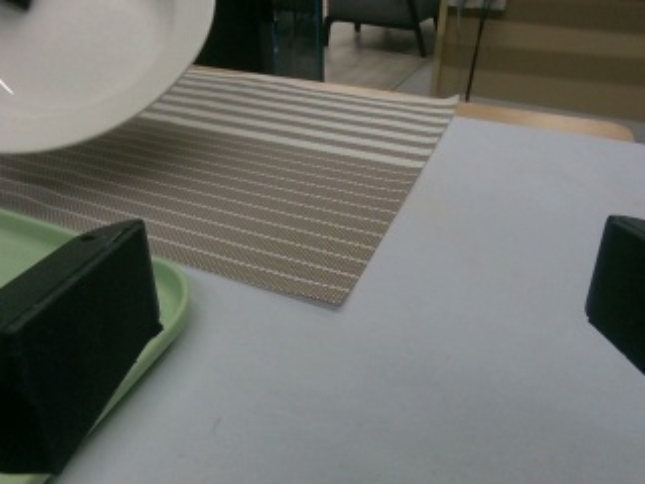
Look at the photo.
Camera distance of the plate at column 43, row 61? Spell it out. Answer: Three hundred sixteen millimetres.
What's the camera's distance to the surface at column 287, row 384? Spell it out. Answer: One hundred seventy-five millimetres.
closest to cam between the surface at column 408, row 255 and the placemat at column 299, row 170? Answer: The surface at column 408, row 255.
